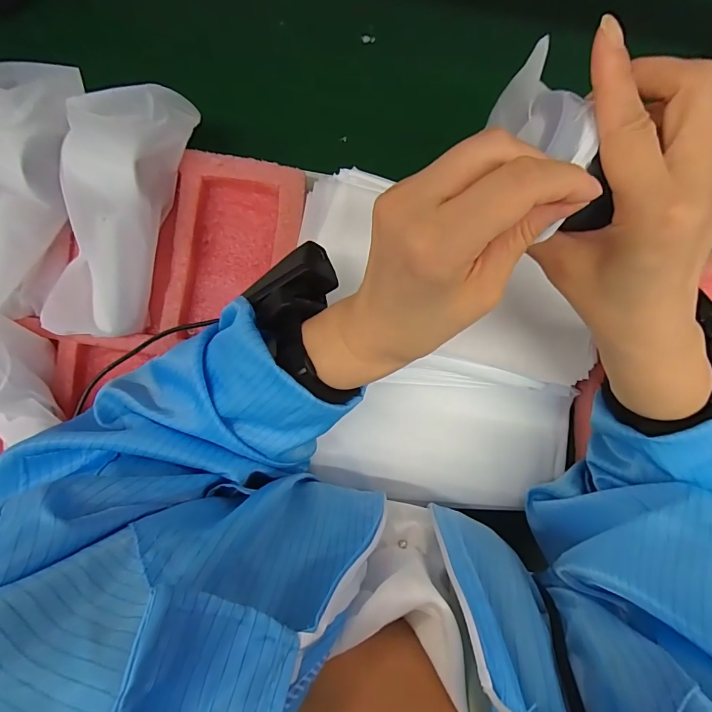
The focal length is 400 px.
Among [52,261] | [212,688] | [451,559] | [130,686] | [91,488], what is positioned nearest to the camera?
[130,686]

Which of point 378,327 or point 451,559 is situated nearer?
point 378,327

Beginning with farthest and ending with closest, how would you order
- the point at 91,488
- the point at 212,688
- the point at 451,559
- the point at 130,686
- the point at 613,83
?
1. the point at 451,559
2. the point at 91,488
3. the point at 613,83
4. the point at 212,688
5. the point at 130,686

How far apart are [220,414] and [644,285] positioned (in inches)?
9.44

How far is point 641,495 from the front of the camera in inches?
9.94

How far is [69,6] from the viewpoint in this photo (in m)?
0.385

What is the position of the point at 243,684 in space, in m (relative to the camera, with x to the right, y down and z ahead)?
(-0.038, 0.111, 0.134)

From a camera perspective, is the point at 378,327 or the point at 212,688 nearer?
the point at 212,688

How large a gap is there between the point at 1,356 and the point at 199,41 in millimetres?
321

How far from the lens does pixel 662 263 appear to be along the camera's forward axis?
18.3 centimetres

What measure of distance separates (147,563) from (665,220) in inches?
10.31

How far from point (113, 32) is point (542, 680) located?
2.126 ft

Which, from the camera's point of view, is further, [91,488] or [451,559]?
[451,559]

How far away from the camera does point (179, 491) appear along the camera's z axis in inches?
8.93

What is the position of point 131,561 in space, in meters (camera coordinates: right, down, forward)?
(-0.092, 0.084, 0.163)

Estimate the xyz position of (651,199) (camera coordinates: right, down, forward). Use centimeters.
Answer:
(12.5, -6.6, 16.9)

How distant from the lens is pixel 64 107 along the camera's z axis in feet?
0.918

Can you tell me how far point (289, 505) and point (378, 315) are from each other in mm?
152

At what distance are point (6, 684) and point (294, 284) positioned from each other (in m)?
0.199

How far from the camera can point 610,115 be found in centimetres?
17.1

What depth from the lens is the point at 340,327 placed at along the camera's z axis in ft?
0.738

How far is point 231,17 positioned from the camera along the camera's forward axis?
0.375 metres

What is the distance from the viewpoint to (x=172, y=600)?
123 millimetres
